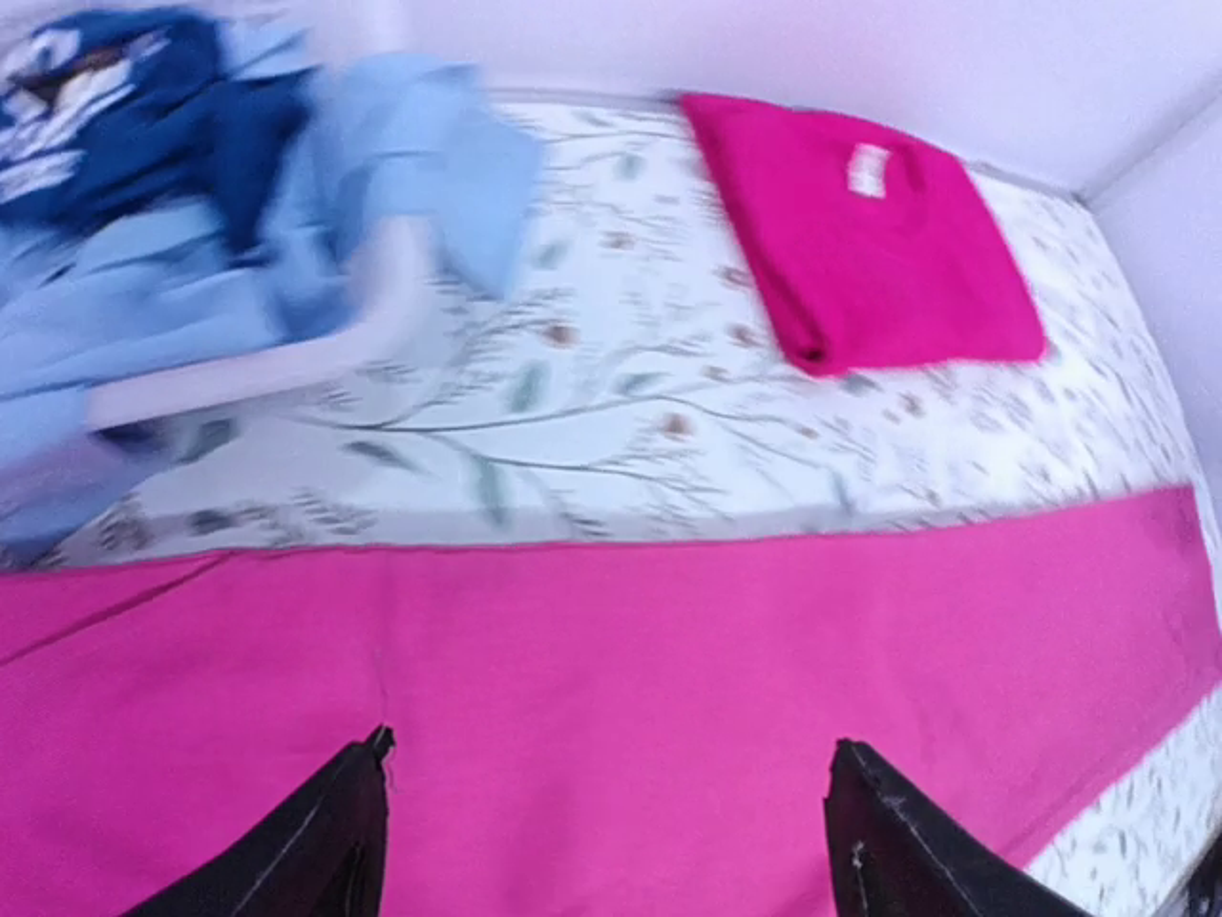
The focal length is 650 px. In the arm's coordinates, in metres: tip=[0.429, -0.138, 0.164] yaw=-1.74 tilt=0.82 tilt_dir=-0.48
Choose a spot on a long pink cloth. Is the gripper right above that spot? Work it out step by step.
Long pink cloth: pixel (617, 717)
Where the gripper would land: (478, 708)
Gap right in the image: about 0.057 m
Gap up in the image: about -0.003 m
Image right, in the arm's axes = (cos(yaw), sin(yaw)) = (cos(-1.74), sin(-1.74)) = (-0.168, -0.986)
Image up, in the arm's axes = (-sin(yaw), cos(yaw)) = (0.986, -0.168)
Move = gap right * image right + gap up * image up = 0.057 * (-0.168, -0.986) + (-0.003) * (0.986, -0.168) = (-0.013, -0.056) m
New position = tip + move = (0.429, -0.138) + (-0.013, -0.056) = (0.416, -0.194) m
Distance to move = sqrt((-0.013)^2 + (-0.056)^2) = 0.057 m
Lined up (within 0.02 m)? 0.057 >= 0.02, so no
